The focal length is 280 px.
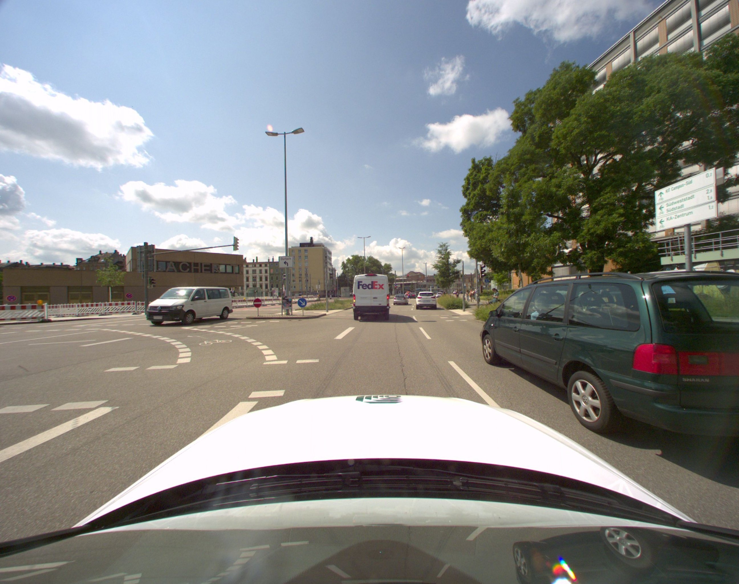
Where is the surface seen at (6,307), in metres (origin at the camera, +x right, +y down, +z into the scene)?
(-22.23, 1.04, 16.69)

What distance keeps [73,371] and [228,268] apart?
38.8 m

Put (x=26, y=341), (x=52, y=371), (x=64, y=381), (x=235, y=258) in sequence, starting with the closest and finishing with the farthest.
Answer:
(x=64, y=381), (x=52, y=371), (x=26, y=341), (x=235, y=258)

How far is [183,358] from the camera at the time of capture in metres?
6.61

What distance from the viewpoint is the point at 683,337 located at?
2.17 metres

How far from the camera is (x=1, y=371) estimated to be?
5459 millimetres

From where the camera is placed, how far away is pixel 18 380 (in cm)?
499

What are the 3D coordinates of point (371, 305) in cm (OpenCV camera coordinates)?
(-14, 77, 1446)

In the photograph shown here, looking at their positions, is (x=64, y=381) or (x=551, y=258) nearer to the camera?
(x=64, y=381)

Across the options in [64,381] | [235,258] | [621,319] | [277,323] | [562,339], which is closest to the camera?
[621,319]

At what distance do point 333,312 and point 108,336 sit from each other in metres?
13.0

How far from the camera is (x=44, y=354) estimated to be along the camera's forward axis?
23.4 feet

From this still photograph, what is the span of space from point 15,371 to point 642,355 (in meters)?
10.0

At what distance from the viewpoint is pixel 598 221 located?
19.3 m

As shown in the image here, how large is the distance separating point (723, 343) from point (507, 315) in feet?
9.67

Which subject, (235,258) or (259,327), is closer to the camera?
(259,327)

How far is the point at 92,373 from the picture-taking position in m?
5.34

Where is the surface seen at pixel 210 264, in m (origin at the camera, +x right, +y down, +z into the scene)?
(-23.20, -3.61, 39.03)

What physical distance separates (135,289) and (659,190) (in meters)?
44.0

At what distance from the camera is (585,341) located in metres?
3.07

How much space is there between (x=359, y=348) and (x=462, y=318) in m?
9.72

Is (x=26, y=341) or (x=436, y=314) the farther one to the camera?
(x=436, y=314)

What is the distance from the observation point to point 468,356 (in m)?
6.61
